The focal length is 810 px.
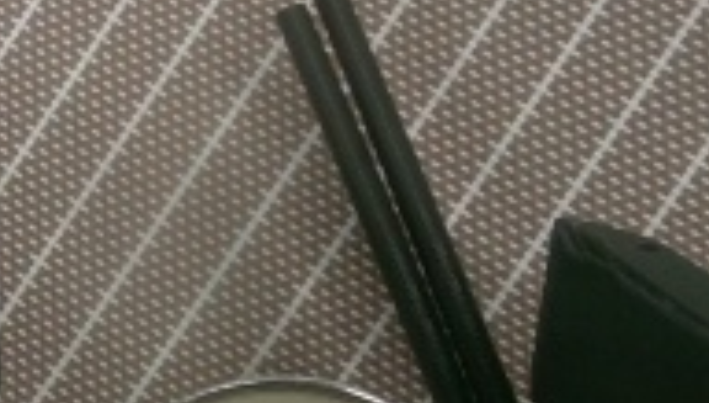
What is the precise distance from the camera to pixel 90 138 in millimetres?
127

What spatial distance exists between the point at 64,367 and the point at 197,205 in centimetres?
3.5

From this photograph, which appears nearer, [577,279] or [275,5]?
[577,279]

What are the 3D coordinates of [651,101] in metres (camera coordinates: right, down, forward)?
(0.045, -0.015, 0.136)

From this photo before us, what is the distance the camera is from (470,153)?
13.3 cm

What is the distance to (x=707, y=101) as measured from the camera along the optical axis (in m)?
0.136

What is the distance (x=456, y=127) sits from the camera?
13.3 cm

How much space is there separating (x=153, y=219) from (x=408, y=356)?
46 mm

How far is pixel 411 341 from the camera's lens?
0.419 feet

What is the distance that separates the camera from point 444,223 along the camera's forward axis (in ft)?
0.432

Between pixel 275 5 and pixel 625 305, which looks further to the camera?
pixel 275 5

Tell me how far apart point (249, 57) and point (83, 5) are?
0.029m

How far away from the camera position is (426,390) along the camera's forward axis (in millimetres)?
130

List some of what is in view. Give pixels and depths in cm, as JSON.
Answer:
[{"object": "chopsticks", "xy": [408, 216], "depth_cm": 12.8}]

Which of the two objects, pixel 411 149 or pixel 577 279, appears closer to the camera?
pixel 577 279

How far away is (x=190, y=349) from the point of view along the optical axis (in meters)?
0.127

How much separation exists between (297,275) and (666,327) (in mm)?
62

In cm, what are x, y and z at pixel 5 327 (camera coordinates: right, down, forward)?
(-5.7, 2.1, 12.5)
